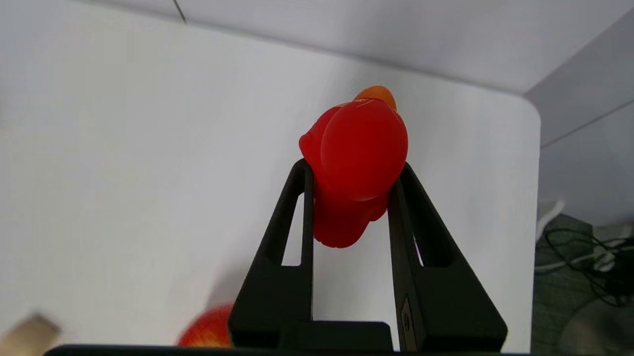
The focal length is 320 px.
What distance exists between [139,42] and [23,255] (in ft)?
0.836

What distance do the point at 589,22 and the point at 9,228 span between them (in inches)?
22.27

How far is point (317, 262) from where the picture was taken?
306mm

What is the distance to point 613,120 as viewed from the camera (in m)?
0.538

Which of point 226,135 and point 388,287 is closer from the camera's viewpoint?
point 388,287

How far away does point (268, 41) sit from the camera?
38.5cm

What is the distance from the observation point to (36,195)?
314mm

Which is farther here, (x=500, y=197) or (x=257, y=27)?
(x=257, y=27)

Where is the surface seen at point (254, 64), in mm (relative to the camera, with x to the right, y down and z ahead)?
(-74, -134, 374)

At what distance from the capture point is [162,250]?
30.3cm

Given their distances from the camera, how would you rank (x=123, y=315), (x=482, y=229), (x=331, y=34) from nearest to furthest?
(x=123, y=315) < (x=482, y=229) < (x=331, y=34)

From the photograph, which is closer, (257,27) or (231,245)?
(231,245)

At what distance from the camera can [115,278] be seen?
11.54 inches

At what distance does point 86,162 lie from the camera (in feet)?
1.072

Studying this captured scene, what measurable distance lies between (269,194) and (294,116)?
0.093 meters

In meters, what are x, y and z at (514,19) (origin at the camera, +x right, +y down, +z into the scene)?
(0.183, -0.148, 0.296)

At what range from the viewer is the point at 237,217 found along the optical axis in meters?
0.316

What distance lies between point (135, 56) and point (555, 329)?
1.176 meters

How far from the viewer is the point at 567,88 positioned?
1.672 ft

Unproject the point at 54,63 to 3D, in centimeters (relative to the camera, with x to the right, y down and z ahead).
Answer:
(-30.0, -13.2, 36.2)

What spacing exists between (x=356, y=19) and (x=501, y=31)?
0.148m

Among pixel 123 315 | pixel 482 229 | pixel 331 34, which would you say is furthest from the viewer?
pixel 331 34

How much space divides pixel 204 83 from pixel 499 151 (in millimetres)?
340
